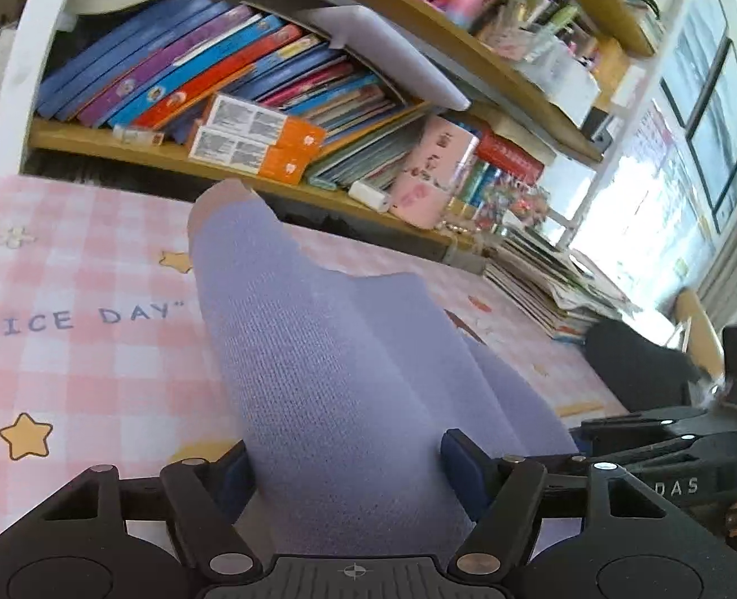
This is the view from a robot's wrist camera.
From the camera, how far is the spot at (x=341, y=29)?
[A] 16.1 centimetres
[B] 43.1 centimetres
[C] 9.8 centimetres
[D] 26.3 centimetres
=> B
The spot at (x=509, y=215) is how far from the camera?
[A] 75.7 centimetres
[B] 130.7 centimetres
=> A
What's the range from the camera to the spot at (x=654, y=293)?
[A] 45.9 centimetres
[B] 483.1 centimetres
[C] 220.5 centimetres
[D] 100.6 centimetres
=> C
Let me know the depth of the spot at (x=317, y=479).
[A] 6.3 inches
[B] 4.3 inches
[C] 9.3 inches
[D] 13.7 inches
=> B
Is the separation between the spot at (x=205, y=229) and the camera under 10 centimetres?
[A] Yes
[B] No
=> B
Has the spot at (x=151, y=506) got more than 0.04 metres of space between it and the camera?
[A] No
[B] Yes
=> B
